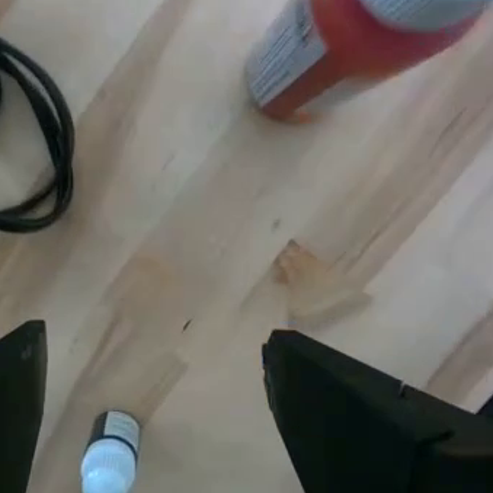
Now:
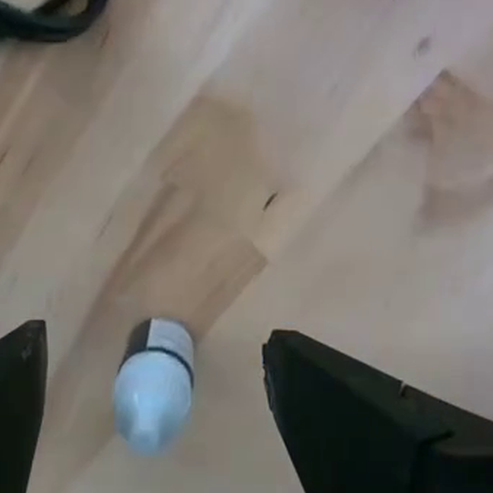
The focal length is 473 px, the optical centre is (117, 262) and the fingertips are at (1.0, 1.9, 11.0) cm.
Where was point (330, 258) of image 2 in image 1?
[231, 363]
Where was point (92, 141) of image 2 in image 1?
[61, 288]
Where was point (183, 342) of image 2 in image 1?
[131, 429]
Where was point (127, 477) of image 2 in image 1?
out of view
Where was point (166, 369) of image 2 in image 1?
[117, 452]
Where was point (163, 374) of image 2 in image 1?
[115, 456]
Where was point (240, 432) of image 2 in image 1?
out of view
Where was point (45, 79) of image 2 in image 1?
[28, 246]
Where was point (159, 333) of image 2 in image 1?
[113, 423]
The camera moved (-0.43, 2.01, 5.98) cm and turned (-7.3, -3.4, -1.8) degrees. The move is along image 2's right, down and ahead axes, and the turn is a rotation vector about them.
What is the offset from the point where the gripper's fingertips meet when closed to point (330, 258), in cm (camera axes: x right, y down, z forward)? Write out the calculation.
In image 1: (231, 363)
Lens distortion: small
Corrected for the turn = (231, 363) rotated by (7.3, 3.4, 1.8) degrees = (256, 306)
Shift in x = 256 - 330 = -74 px
Pixels from centre = 256 - 117 = 139 px
Depth = (focal length * move right - pixels from centre * move ahead) / shift = (473 * (-0.43) - 139 * 5.98) / (-74) = (-203.39 - 831.22) / (-74) = -1034.61 / (-74) = 14.0 cm
Right of the camera = (x - centre x) * depth / focal length = (330 - 117) * 14.0 / 473 = 6.3 cm
Down from the camera = (y - centre y) * depth / focal length = (258 - 262) * 14.0 / 473 = -0.1 cm
From the fingertips = (right, down, depth) - fingertips = (6.3, -0.1, 14.0) - (1.0, 1.9, 11.0) = (5.3, -2.0, 3.0) cm
Would closing now pinch that exact spot? no
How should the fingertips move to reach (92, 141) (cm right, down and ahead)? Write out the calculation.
In image 1: (61, 288)
Lens distortion: small
Corrected for the turn = (61, 288) rotated by (7.3, 3.4, 1.8) degrees = (89, 226)
Shift in y = 226 - 141 = 85 px
Pixels from centre = 226 - 262 = -36 px
Depth = (focal length * move down - pixels from centre * move ahead) / shift = (473 * 2.01 - (-36) * 5.98) / 85 = (950.73 - (-215.28)) / 85 = 1166.01 / 85 = 13.7 cm
Right of the camera = (x - centre x) * depth / focal length = (92 - 117) * 13.7 / 473 = -0.7 cm
Down from the camera = (y - centre y) * depth / focal length = (141 - 262) * 13.7 / 473 = -3.5 cm
From the fingertips = (right, down, depth) - fingertips = (-0.7, -3.5, 13.7) - (1.0, 1.9, 11.0) = (-1.7, -5.4, 2.7) cm
Would closing now pinch that exact spot? no
